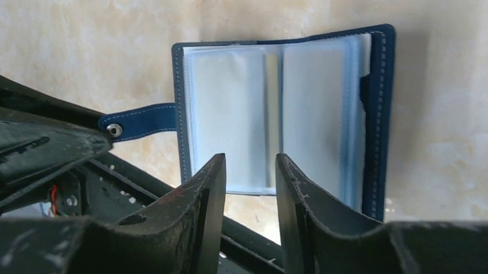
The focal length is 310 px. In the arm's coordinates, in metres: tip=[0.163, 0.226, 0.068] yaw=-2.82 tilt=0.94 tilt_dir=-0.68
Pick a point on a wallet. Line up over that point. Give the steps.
Wallet: at (290, 96)
Spot straight below the gripper: (287, 146)
Error right in the image ≈ 0.003 m
Error up in the image ≈ 0.029 m
Image right, in the arm's axes = (cos(yaw), sin(yaw)) = (cos(-2.82), sin(-2.82)) = (-0.949, -0.316)
Image up, in the arm's axes = (-sin(yaw), cos(yaw)) = (0.316, -0.949)
Move = error right · image right + error up · image up = 0.003 · (-0.949, -0.316) + 0.029 · (0.316, -0.949) = (0.006, -0.028) m
Goal = tip + move = (0.163, 0.226) + (0.006, -0.028) = (0.169, 0.198) m
Length of the move = √(0.006² + (-0.028)²) = 0.029 m
Lined up before moving (within 0.02 m)? 0.029 ≥ 0.02, so no
